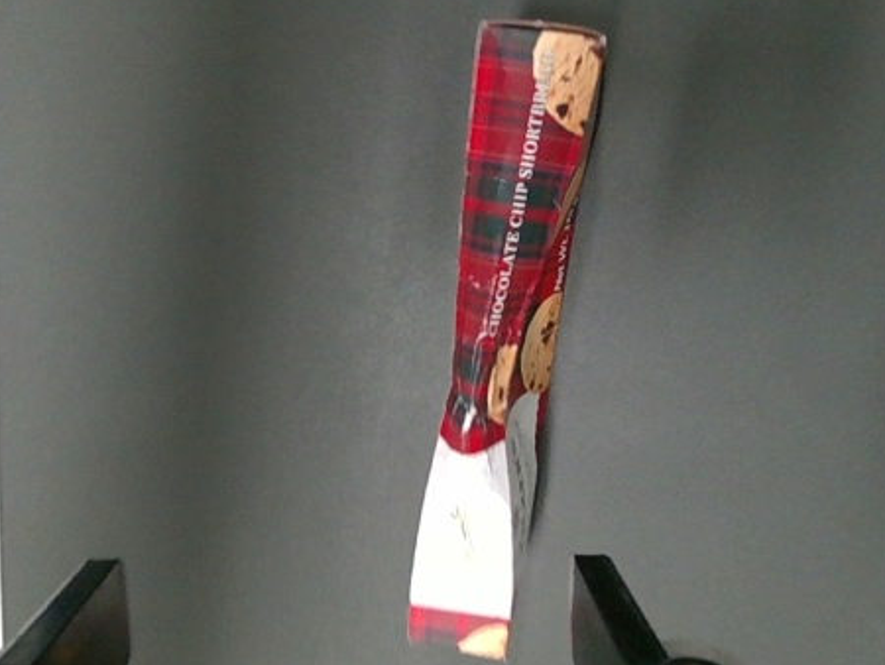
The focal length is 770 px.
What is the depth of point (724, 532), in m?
0.352
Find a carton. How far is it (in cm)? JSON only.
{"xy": [522, 305], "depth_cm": 25.8}
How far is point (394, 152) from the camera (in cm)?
33.3
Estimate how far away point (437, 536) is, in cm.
28.1
